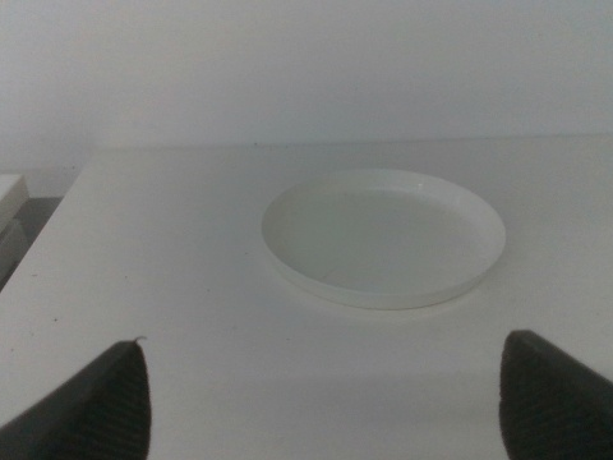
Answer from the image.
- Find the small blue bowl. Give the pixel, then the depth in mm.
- not visible
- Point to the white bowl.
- [383, 237]
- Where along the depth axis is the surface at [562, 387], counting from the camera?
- 94 mm
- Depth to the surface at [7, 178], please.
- 569 mm
